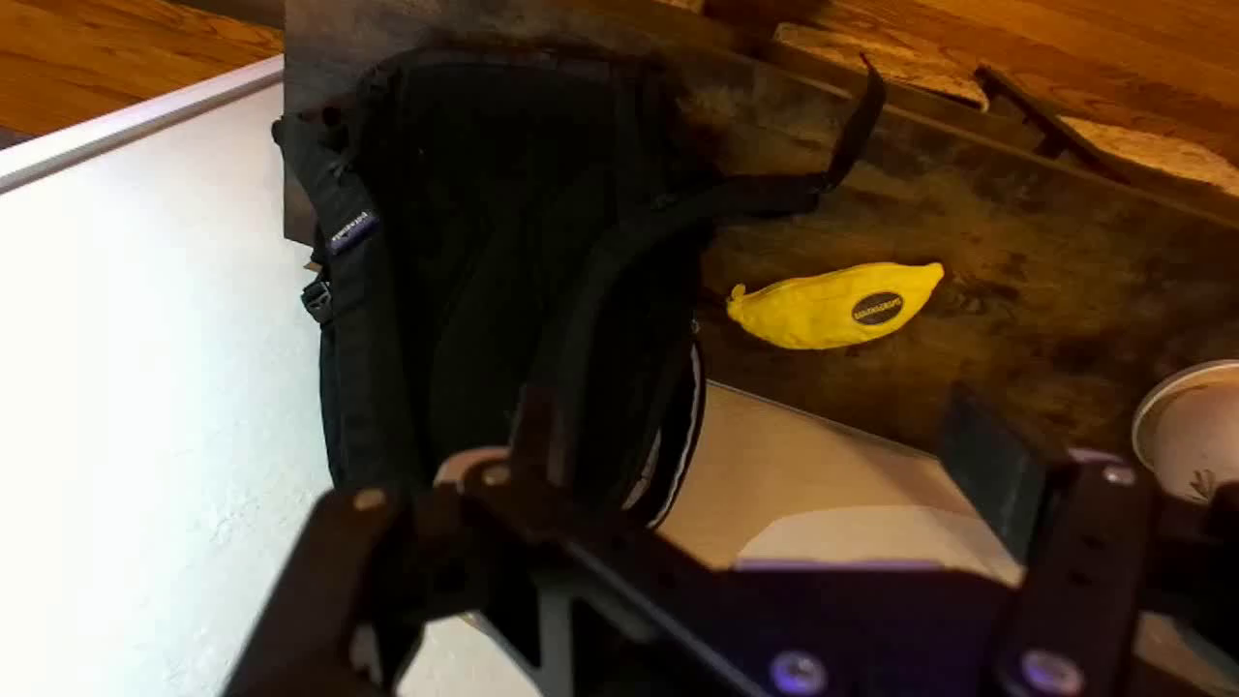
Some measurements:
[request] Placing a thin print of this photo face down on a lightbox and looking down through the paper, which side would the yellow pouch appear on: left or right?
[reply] left
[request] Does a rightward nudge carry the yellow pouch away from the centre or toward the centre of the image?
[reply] away from the centre
